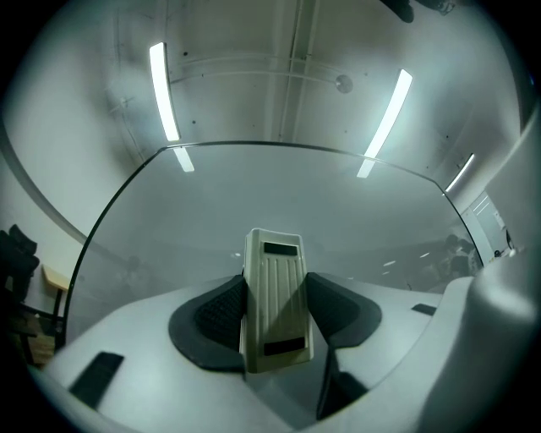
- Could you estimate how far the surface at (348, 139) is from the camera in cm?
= 202.0
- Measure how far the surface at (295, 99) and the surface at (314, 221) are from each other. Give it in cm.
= 209.0
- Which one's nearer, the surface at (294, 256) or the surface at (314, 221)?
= surface at (294, 256)
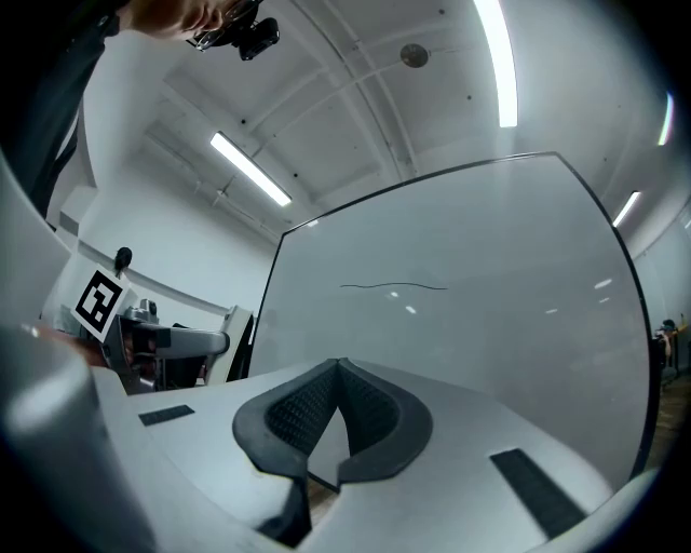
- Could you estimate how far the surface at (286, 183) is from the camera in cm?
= 235.6
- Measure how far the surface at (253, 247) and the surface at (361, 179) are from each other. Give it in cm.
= 234.3
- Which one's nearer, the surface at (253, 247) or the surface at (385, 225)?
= surface at (385, 225)
